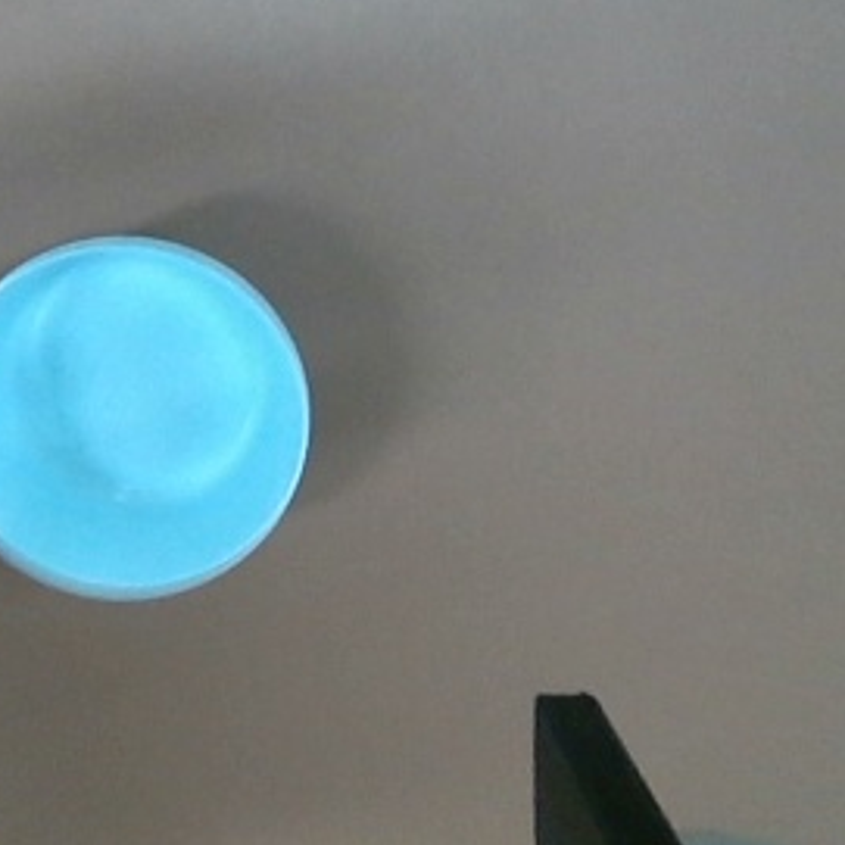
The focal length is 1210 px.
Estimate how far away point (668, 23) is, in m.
0.404
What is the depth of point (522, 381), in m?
0.432
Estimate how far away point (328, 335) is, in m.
0.427
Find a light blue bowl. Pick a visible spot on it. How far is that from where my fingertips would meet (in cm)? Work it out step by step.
Where the fingertips would meet: pixel (181, 721), depth ≈ 16.4 cm
Light blue bowl: pixel (123, 385), depth ≈ 43.1 cm
Forward = object depth − fingertip depth = 43.1 − 16.4 = 26.7 cm
Right of the fingertips ≈ -3.8 cm
Down from the fingertips ≈ -2.3 cm
Total distance = √(forward² + right² + down²) = √(26.7² + (-3.8)² + (-2.3)²) = 27.1 cm
